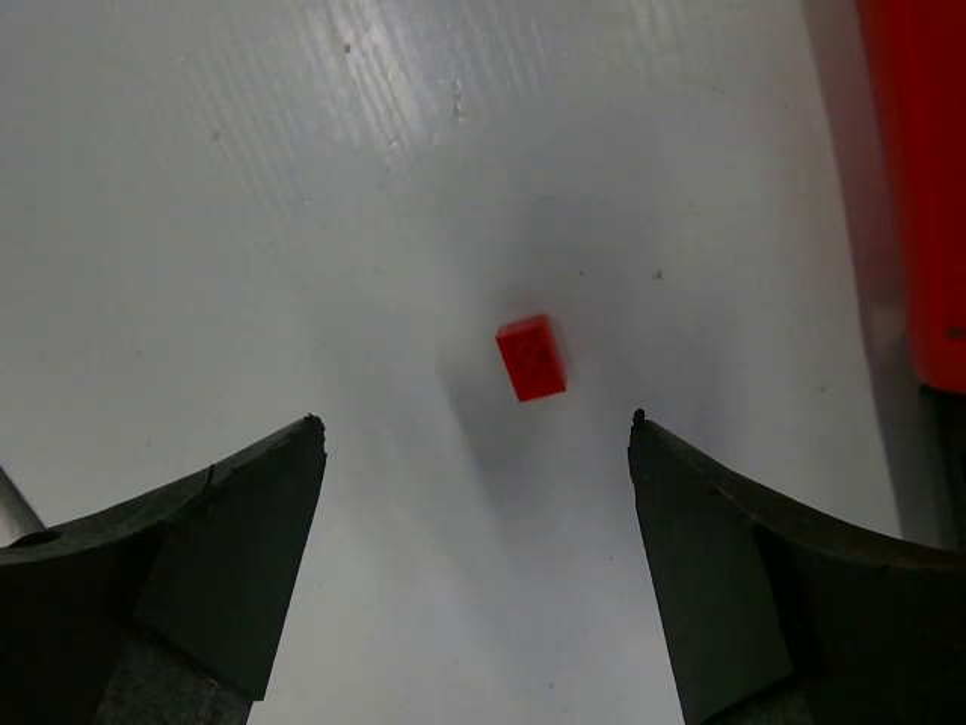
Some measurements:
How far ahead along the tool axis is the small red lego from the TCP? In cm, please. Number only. 4.1
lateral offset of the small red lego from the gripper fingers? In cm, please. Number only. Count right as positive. +1.6
